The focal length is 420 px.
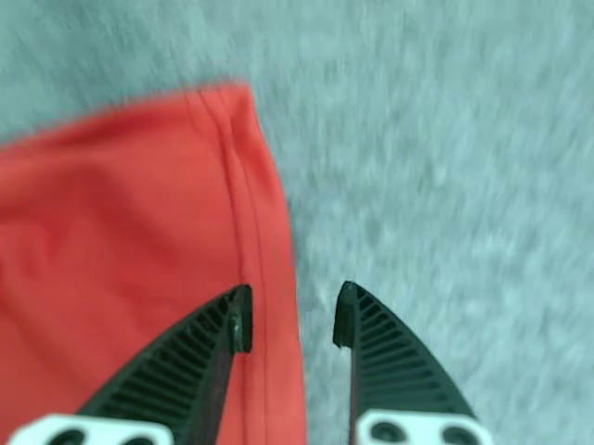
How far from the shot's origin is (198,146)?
152 mm

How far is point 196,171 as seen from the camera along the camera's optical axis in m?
0.150

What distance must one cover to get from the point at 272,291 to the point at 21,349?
0.296ft

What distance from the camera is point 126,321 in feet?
0.477

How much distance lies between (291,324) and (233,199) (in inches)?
1.90

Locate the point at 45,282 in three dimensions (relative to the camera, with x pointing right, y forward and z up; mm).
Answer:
(-91, 148, -21)

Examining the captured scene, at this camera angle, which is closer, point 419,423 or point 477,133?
point 419,423

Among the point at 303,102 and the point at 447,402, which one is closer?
the point at 447,402

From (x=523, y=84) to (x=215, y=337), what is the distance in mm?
142

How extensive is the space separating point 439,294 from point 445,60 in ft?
0.290

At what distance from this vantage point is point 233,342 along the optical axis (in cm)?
11.6

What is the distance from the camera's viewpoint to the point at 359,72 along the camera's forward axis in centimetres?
16.1

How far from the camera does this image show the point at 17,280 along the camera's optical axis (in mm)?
147

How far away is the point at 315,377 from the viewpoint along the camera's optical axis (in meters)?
0.148

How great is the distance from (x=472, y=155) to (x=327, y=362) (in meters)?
0.093

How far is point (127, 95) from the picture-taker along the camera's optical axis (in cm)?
16.6

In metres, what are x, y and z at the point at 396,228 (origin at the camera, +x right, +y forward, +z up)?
(0.034, 0.154, -0.002)

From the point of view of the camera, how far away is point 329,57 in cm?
16.3

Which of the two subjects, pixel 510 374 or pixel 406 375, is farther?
pixel 510 374

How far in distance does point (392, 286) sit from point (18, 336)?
0.438 ft

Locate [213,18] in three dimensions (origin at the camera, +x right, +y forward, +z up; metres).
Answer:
(-0.036, 0.167, 0.082)
